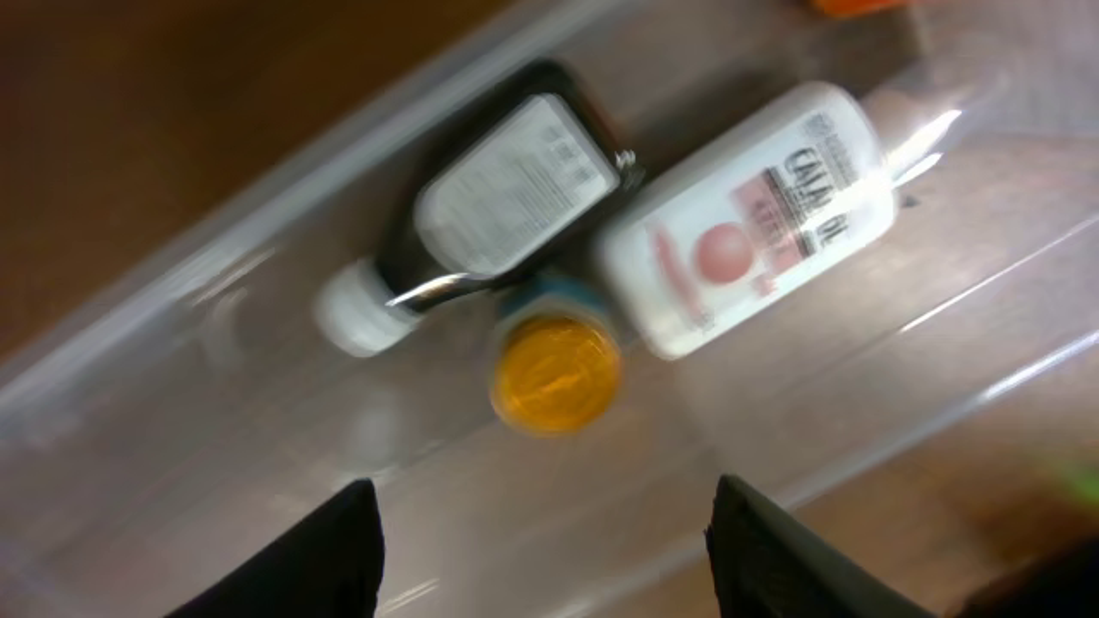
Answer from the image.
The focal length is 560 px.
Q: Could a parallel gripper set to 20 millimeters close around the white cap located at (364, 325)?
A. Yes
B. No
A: B. No
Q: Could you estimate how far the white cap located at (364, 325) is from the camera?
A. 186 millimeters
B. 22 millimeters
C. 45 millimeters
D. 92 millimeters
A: A. 186 millimeters
